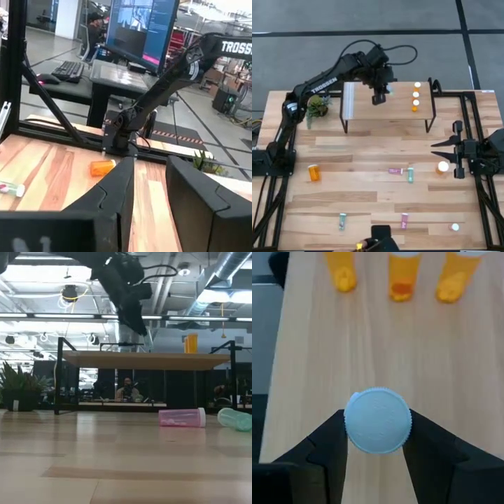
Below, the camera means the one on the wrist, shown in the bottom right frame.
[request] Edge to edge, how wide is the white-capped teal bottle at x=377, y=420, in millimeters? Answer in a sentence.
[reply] The estimated width of the white-capped teal bottle at x=377, y=420 is 26mm.
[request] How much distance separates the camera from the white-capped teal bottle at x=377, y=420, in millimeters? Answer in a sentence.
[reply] Measured from the camera, the white-capped teal bottle at x=377, y=420 is 86mm away.
